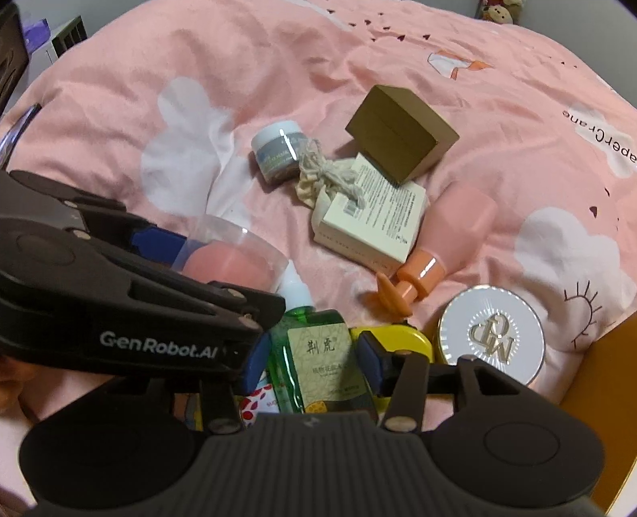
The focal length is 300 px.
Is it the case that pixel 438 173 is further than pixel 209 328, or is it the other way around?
pixel 438 173

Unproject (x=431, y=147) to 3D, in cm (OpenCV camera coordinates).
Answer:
(7.1, -7.0, 17.1)

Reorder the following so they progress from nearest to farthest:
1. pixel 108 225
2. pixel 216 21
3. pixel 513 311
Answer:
pixel 108 225
pixel 513 311
pixel 216 21

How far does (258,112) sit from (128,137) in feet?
0.387

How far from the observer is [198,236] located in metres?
0.156

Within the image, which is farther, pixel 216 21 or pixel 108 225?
pixel 216 21

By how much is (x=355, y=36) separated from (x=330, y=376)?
0.338 meters

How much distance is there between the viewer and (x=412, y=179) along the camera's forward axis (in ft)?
0.719

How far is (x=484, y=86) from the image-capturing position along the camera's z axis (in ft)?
0.915

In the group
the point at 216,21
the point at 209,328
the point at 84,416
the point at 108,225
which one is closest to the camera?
the point at 84,416

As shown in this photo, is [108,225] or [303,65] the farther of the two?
[303,65]

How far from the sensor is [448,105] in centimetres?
24.8

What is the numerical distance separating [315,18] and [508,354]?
324 mm

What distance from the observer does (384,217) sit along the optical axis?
18.9 centimetres

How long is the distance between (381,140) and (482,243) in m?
0.096

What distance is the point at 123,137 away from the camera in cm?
14.8

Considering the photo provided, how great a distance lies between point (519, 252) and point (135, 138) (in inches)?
10.60

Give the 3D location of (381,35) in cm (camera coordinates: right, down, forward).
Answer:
(9.8, -34.4, 36.1)

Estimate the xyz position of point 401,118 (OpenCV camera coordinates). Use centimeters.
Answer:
(5.3, -9.1, 17.4)

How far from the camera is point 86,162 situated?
132mm

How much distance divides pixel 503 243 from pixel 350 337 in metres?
0.133

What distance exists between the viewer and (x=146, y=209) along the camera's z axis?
0.151m

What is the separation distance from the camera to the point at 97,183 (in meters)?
0.135
